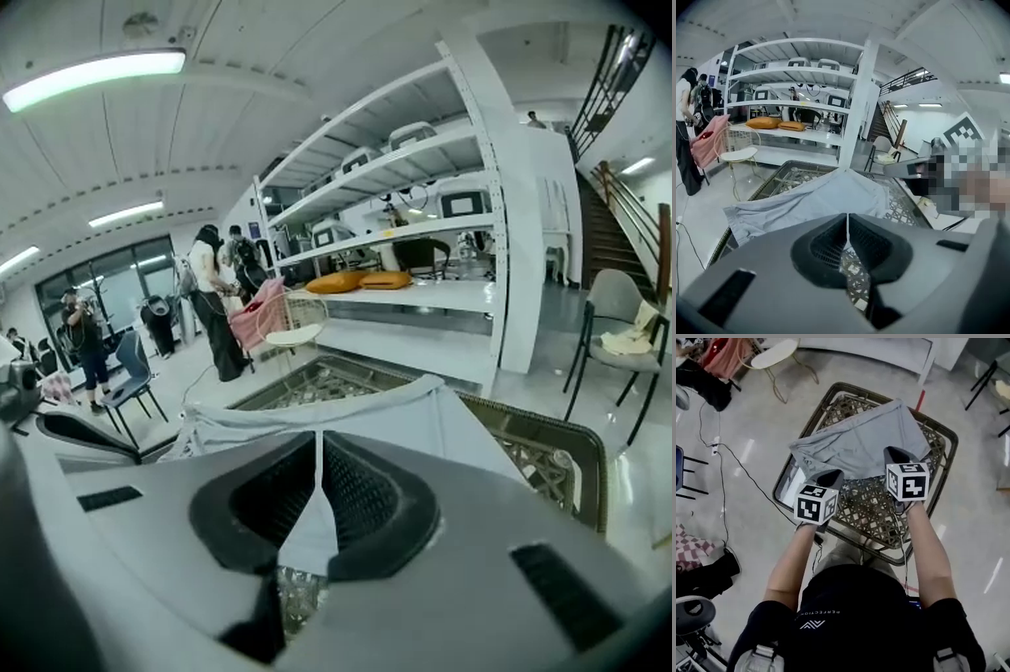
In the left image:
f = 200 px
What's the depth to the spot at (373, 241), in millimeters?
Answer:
1170
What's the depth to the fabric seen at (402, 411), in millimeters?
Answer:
320
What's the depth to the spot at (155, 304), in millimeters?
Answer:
2918
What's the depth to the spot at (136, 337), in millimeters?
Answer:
1151
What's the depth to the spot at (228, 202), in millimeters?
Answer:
3571
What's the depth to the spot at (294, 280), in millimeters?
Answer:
4770
